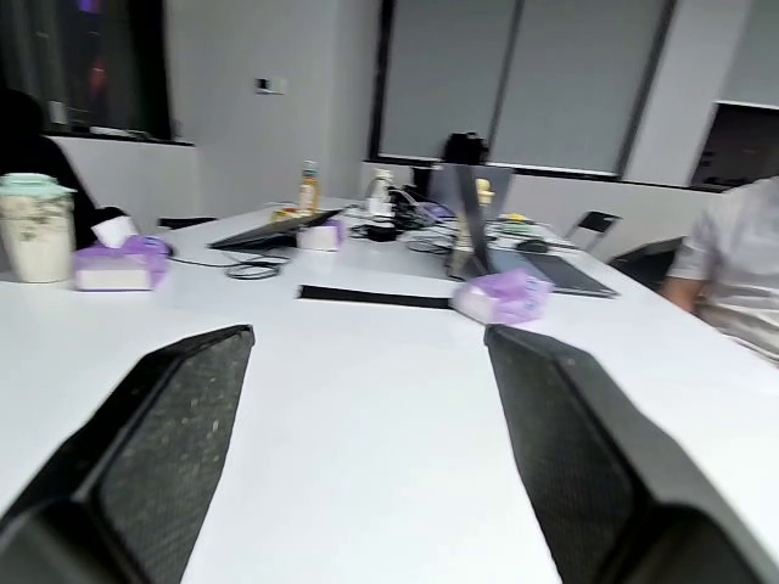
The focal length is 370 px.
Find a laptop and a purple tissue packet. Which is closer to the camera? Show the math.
Laptop: at (575, 279), depth ≈ 83.3 cm
Purple tissue packet: at (513, 297), depth ≈ 55.8 cm
Comparison: 55.8 < 83.3
Answer: purple tissue packet
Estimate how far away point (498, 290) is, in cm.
56.7
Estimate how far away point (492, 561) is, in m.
0.23
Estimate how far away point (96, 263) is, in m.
0.54
